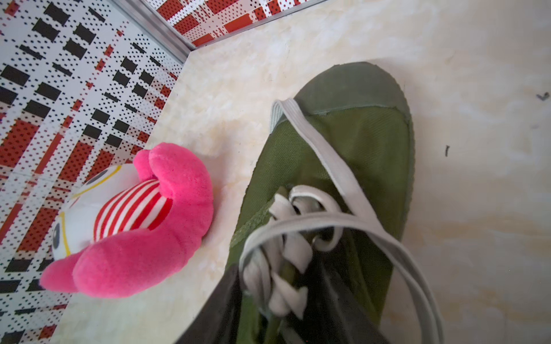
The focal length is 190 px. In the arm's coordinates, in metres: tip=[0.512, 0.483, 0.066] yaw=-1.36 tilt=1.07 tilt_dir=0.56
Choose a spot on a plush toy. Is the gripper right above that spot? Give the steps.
Plush toy: pixel (133, 225)
Spot straight below the gripper: (278, 279)
Gap right in the picture ≈ -0.126 m
Gap up in the picture ≈ 0.036 m
Picture right, in the arm's axes = (cos(yaw), sin(yaw)) = (cos(-1.36), sin(-1.36)) = (0.209, -0.978)
Picture up, in the arm's axes = (-sin(yaw), cos(yaw)) = (0.978, 0.209)
Move = gap right × picture right + gap up × picture up = -0.126 × (0.209, -0.978) + 0.036 × (0.978, 0.209) = (0.009, 0.131) m
Goal = tip + move = (0.512, 0.483) + (0.009, 0.131) = (0.521, 0.614) m
Length of the move = √(0.009² + 0.131²) = 0.131 m
Lined up (within 0.02 m)? 0.131 ≥ 0.02, so no
